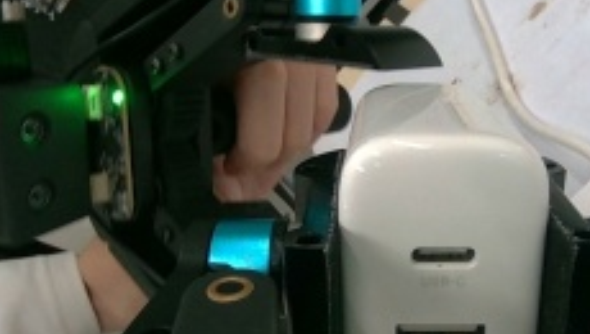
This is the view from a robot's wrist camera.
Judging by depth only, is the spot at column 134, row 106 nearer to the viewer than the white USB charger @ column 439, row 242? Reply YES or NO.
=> NO.
